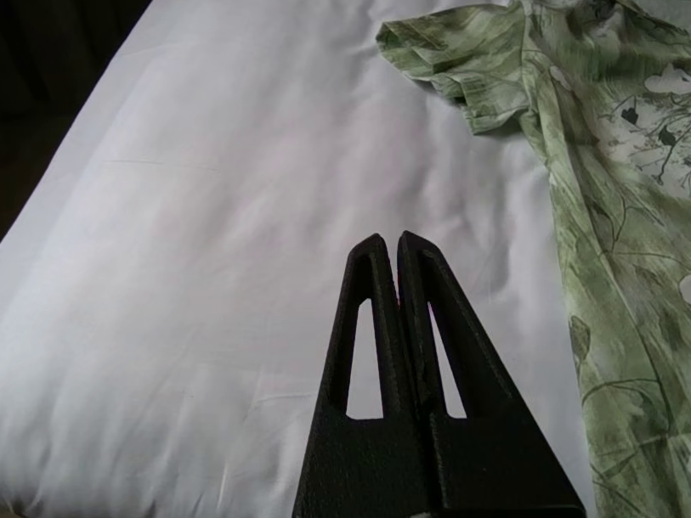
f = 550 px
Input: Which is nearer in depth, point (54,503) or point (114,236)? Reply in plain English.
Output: Between point (114,236) and point (54,503), the nearer to the camera turns out to be point (54,503).
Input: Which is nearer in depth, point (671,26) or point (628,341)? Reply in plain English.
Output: Between point (628,341) and point (671,26), the nearer to the camera turns out to be point (628,341).
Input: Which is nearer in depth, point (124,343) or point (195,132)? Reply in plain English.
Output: Between point (195,132) and point (124,343), the nearer to the camera turns out to be point (124,343).
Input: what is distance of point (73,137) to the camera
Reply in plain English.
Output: The photo places point (73,137) at a depth of 40.3 centimetres.
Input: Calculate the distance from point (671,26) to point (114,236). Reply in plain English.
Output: Going straight from point (671,26) to point (114,236) covers 53.6 centimetres.
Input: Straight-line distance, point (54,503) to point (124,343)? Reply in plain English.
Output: Going straight from point (54,503) to point (124,343) covers 8.8 centimetres.
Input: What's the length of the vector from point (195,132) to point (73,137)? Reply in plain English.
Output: Measured in 3D, the distance from point (195,132) to point (73,137) is 8.8 centimetres.
